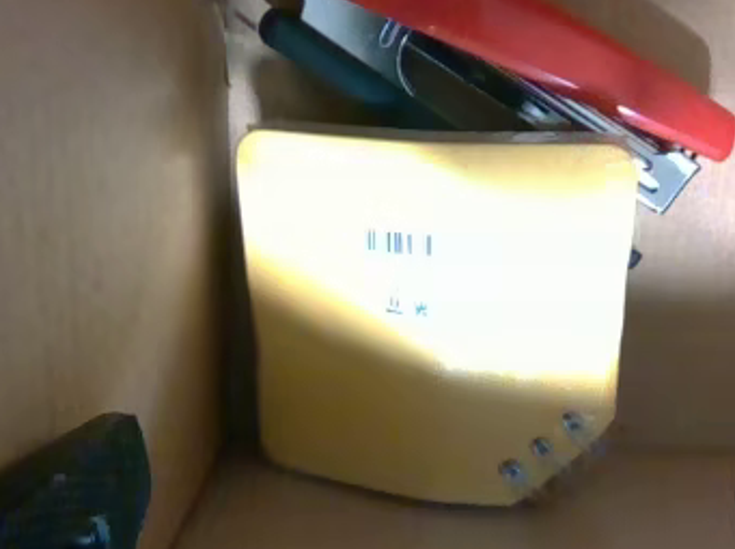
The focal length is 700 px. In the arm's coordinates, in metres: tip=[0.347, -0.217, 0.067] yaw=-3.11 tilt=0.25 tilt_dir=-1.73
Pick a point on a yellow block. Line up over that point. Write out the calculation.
Yellow block: pixel (440, 248)
Where the gripper would land: (422, 320)
Gap right in the picture: about 0.004 m
Gap up in the picture: about 0.016 m
Picture right, in the arm's axes = (cos(yaw), sin(yaw)) = (cos(-3.11), sin(-3.11)) = (-1.000, -0.032)
Picture up, in the arm's axes = (-sin(yaw), cos(yaw)) = (0.032, -1.000)
Move = gap right * picture right + gap up * picture up = 0.004 * (-1.000, -0.032) + 0.016 * (0.032, -1.000) = (-0.003, -0.016) m
Target = tip + move = (0.347, -0.217) + (-0.003, -0.016) = (0.344, -0.233) m
Length of the move = sqrt((-0.003)^2 + (-0.016)^2) = 0.016 m
Lined up to begin with (within 0.02 m)? 0.016 < 0.02, so yes
